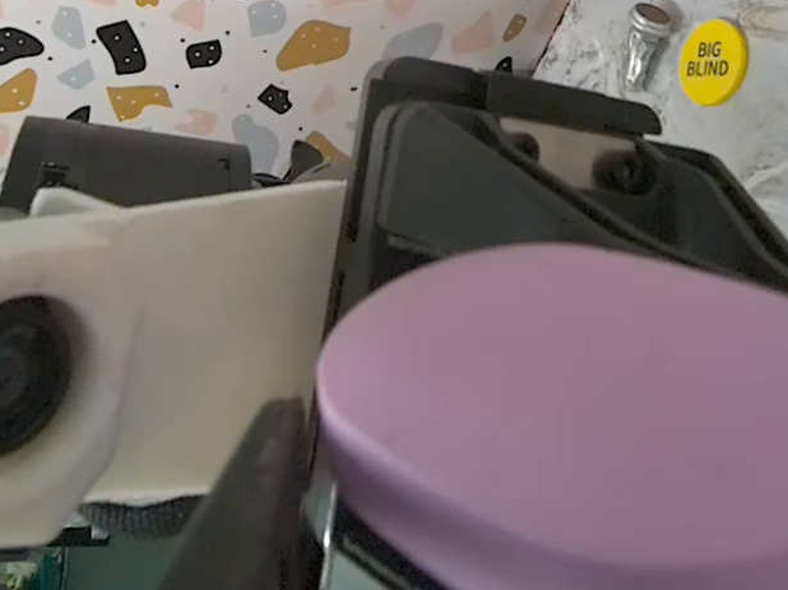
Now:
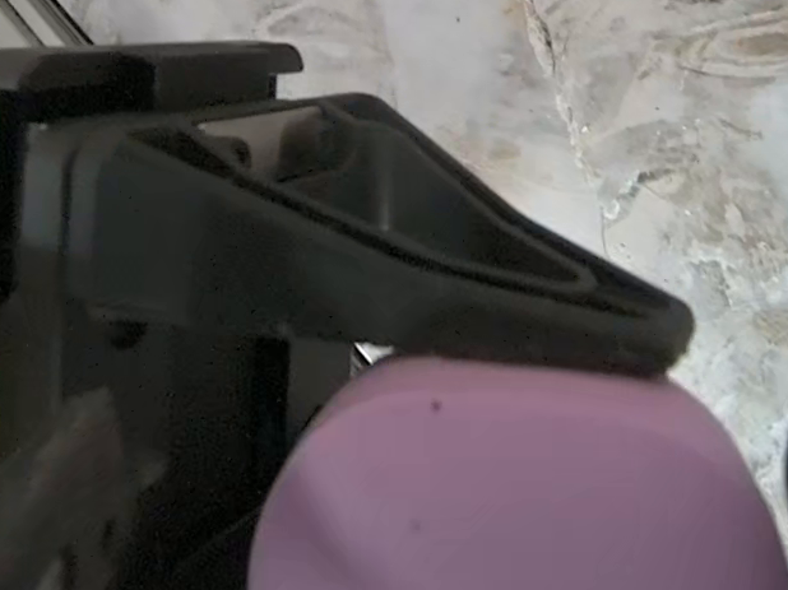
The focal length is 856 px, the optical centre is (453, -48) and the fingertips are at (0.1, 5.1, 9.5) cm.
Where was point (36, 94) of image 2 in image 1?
[392, 84]
